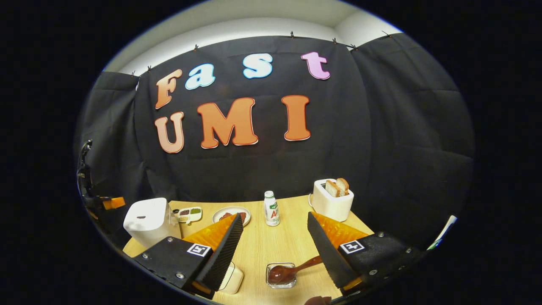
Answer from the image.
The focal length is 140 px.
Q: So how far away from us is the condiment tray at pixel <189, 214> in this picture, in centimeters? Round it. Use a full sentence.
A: Seen from the camera, the condiment tray at pixel <189, 214> lies at a depth of 60 centimeters.
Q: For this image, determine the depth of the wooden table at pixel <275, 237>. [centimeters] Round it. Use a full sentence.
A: The camera sees the wooden table at pixel <275, 237> at a depth of 45 centimeters.
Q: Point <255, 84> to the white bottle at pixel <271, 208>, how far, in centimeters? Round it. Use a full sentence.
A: A straight line from point <255, 84> to the white bottle at pixel <271, 208> would be 75 centimeters long.
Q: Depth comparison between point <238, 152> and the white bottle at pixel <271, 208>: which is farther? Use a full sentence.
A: Of point <238, 152> and the white bottle at pixel <271, 208>, the one sitting further away is point <238, 152>.
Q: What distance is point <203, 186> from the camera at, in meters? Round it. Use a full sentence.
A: The depth of point <203, 186> is 0.83 meters.
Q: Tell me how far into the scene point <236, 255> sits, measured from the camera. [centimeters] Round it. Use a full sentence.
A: The distance from the camera to point <236, 255> is 35 centimeters.
